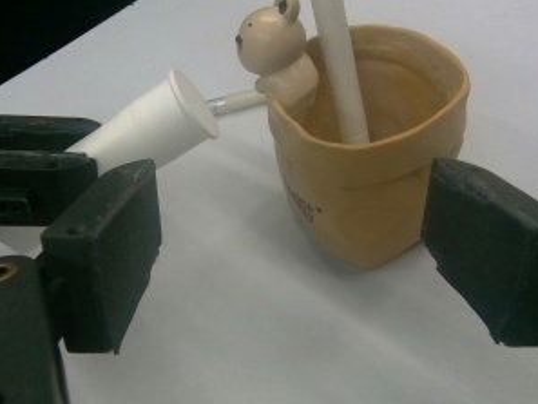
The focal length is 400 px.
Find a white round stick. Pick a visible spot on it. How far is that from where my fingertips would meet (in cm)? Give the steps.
Where the fingertips would meet: pixel (295, 209), depth ≈ 11.2 cm
White round stick: pixel (339, 37), depth ≈ 16.0 cm
Forward = object depth - fingertip depth = 16.0 - 11.2 = 4.8 cm
Right of the fingertips ≈ 2.2 cm
Down from the fingertips ≈ -6.7 cm
Distance = √(forward² + right² + down²) = √(4.8² + 2.2² + (-6.7)²) = 8.5 cm
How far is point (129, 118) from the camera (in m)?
0.128
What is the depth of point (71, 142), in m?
0.140
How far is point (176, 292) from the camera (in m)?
0.193
